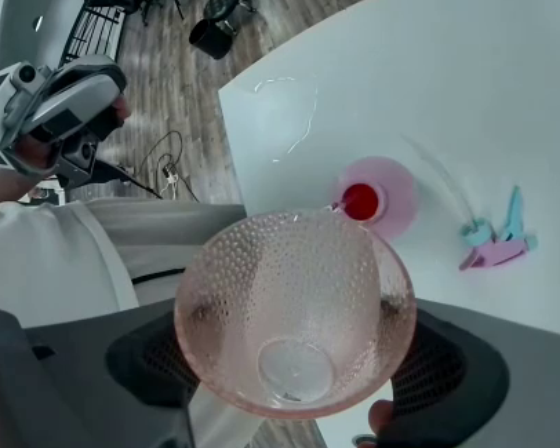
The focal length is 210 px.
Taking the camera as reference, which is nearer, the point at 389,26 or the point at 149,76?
the point at 389,26

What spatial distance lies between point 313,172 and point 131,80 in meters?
3.440

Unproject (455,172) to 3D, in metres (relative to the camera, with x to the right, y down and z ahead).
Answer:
(0.197, -0.052, 0.185)

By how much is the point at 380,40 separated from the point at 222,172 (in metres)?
1.354

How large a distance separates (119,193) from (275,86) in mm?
3001

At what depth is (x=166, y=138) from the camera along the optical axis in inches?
69.33

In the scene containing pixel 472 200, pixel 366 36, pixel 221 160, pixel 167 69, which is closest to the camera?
pixel 472 200

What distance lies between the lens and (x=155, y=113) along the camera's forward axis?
6.090ft

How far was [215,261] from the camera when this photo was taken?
8.0cm

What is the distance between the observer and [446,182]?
0.630ft

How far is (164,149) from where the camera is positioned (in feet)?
5.846

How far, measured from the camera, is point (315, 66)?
0.250 m

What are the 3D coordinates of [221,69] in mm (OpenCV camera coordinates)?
(-482, -1188, 1353)

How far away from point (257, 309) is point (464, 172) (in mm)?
251

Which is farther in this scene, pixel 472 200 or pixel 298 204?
pixel 298 204

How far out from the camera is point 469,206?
0.182m

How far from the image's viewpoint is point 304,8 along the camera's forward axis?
0.963m
